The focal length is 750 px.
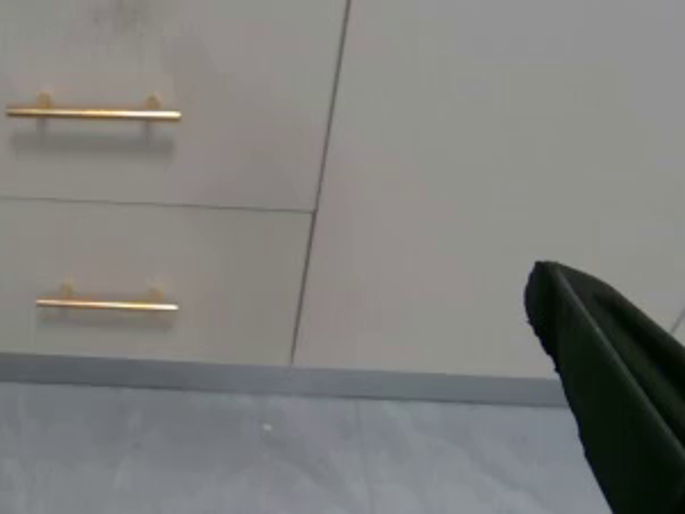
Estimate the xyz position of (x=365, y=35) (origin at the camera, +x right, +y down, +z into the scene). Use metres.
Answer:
(0.015, -0.187, 0.654)

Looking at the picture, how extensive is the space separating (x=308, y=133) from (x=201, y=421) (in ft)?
1.363

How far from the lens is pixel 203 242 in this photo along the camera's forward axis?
2.551 feet

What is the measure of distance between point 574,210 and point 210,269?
1.242ft

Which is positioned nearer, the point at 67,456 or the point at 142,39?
the point at 142,39

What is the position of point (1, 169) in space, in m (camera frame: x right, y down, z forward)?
(-0.335, -0.088, 0.689)

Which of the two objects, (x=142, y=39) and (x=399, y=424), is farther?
(x=399, y=424)

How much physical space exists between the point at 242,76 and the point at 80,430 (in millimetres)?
502

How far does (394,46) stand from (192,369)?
1.610 ft

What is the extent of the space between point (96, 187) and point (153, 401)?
340 millimetres

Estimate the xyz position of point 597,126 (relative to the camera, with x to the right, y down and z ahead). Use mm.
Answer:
(228, -120, 750)

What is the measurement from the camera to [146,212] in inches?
29.27

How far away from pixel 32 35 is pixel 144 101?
0.111 m

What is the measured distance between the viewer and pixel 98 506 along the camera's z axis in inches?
32.14

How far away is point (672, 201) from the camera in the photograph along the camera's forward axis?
32.55 inches

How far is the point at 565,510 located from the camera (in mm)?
918

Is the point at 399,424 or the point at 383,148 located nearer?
the point at 383,148

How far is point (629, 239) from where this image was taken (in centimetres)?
85.3

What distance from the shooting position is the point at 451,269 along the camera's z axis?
0.851m

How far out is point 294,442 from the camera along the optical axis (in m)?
0.922

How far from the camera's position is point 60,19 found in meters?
0.601
